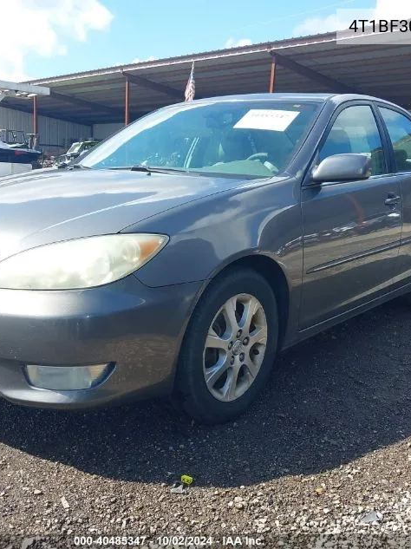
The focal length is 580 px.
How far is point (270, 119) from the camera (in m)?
3.334
